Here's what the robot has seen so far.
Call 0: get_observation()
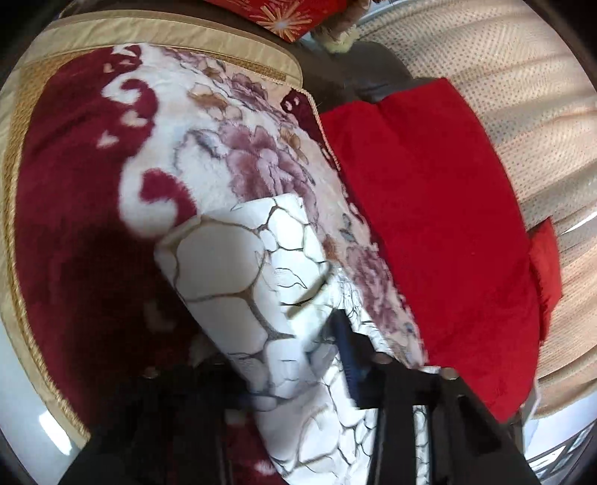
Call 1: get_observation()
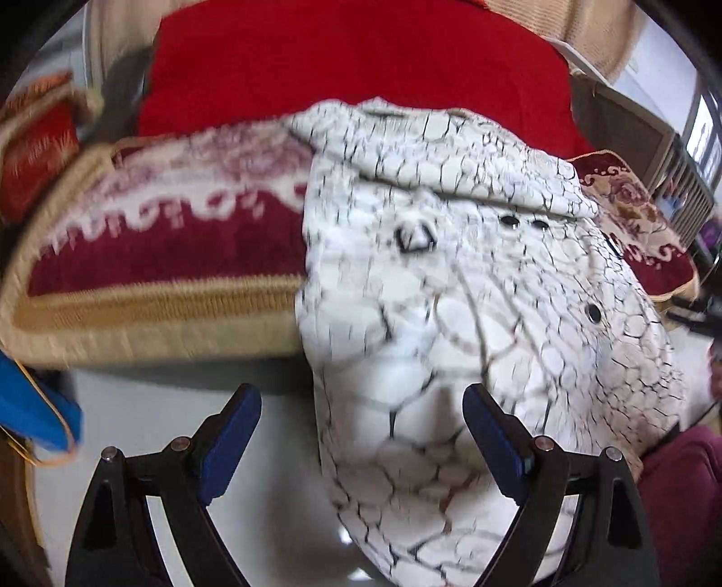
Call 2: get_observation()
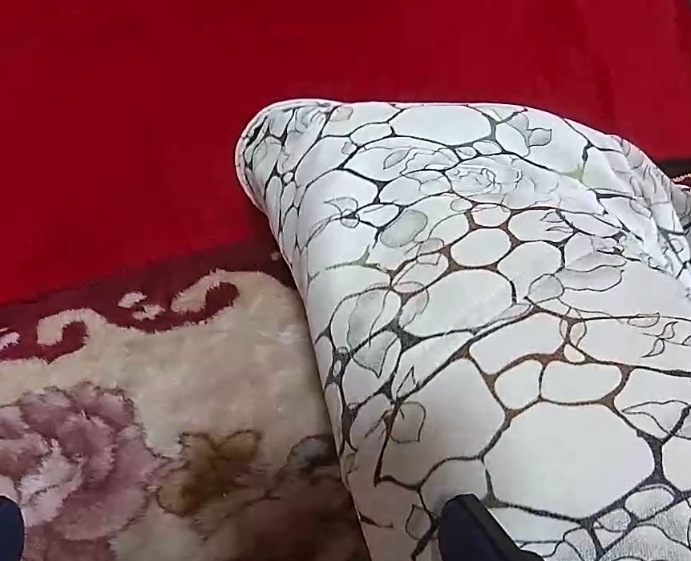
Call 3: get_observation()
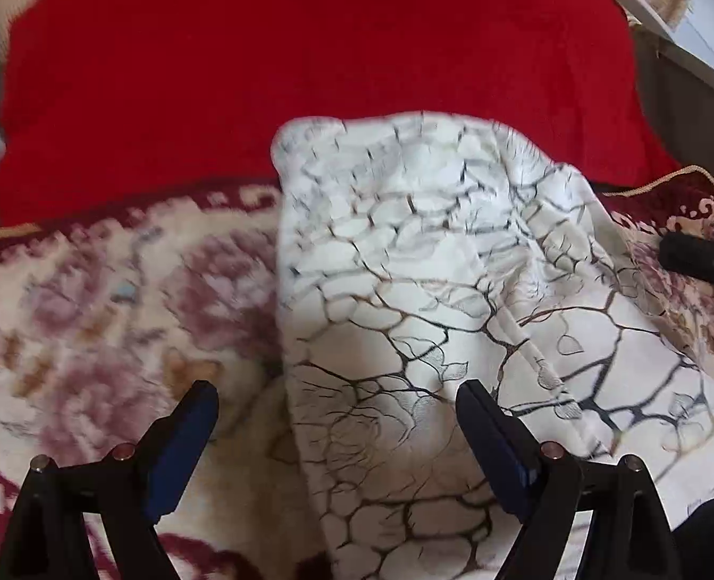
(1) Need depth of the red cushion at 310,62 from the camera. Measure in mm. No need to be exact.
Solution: I'd say 348 mm.
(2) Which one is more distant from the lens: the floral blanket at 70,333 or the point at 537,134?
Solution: Looks like the point at 537,134.
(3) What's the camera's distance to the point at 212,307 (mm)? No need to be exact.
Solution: It's about 229 mm away.
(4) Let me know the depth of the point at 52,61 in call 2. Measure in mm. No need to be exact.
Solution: It's about 380 mm away.
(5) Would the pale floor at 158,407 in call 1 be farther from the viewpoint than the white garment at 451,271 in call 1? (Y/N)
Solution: Y
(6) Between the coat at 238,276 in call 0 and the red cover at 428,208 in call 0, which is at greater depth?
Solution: My answer is the red cover.
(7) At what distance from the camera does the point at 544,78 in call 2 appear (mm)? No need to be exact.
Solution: About 427 mm.
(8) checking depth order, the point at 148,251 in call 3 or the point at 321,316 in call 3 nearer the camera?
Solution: The point at 321,316 in call 3 is nearer.
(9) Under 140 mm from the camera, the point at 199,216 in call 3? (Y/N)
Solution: N
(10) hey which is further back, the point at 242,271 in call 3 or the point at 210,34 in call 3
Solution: The point at 210,34 in call 3 is further.
